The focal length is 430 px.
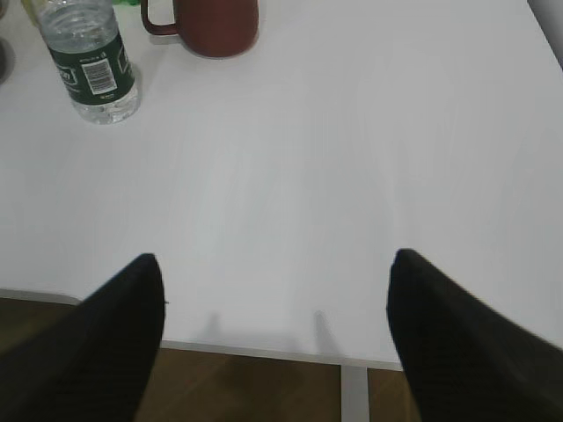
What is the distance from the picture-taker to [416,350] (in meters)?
0.10

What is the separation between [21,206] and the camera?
296 mm

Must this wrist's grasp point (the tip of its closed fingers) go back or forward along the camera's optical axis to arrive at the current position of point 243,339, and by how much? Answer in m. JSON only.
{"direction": "forward", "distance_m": 0.120}

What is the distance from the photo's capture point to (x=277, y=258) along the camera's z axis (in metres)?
0.27

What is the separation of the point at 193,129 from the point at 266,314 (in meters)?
0.16

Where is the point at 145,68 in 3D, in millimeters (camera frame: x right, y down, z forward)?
(-124, -114, 390)

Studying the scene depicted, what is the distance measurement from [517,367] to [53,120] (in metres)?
0.37

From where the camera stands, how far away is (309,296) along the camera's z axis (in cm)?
25.7

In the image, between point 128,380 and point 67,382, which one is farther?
point 128,380

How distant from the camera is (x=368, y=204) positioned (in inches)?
11.77

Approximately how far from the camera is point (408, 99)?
0.37 metres

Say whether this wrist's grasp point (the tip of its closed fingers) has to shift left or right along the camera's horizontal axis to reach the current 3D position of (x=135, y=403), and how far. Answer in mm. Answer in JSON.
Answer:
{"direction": "left", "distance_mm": 33}

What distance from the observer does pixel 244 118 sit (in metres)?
0.35

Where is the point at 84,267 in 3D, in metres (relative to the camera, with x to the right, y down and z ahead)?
(-0.122, 0.045, 0.267)

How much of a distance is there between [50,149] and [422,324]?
0.32 metres

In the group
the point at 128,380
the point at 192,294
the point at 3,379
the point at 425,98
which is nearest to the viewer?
the point at 3,379

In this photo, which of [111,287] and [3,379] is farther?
[111,287]

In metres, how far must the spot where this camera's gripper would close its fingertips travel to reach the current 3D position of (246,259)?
0.15

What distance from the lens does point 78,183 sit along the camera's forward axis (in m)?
0.31

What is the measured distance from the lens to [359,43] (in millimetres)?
417

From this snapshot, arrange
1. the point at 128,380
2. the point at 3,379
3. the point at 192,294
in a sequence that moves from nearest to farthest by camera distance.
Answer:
the point at 3,379, the point at 128,380, the point at 192,294

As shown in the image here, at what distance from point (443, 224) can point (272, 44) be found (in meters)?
0.24

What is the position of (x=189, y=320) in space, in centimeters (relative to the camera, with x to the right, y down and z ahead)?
(-5.4, 7.2, 24.8)

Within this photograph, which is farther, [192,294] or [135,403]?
[192,294]

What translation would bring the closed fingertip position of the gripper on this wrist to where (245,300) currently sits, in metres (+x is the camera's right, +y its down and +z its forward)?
(-0.021, 0.037, 0.134)

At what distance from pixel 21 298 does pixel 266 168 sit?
0.574 ft

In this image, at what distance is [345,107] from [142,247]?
19.6 centimetres
